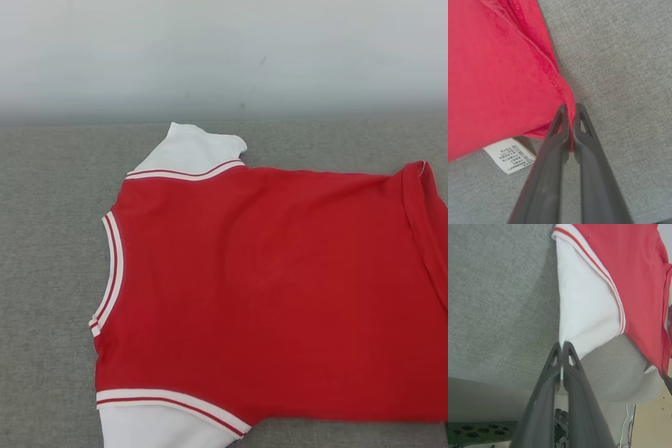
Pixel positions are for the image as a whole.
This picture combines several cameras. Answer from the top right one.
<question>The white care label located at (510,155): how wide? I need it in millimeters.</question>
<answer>29</answer>
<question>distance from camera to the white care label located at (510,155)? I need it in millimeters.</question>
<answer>127</answer>
